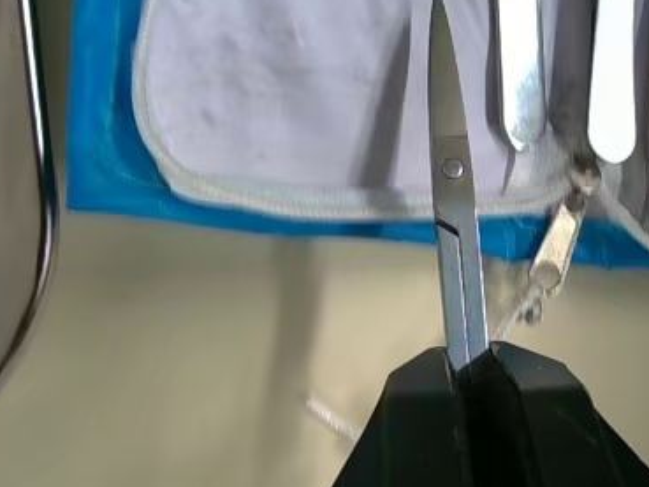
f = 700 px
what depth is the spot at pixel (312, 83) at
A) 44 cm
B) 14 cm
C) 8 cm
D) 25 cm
B) 14 cm
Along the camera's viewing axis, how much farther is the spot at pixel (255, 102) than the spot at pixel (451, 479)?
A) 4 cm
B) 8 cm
B) 8 cm
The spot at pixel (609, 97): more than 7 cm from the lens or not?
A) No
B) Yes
B) Yes
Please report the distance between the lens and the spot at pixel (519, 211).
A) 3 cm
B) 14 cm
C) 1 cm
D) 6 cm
B) 14 cm
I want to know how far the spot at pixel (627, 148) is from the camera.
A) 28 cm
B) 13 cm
B) 13 cm
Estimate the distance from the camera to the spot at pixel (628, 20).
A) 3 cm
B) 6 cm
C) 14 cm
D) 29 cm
C) 14 cm
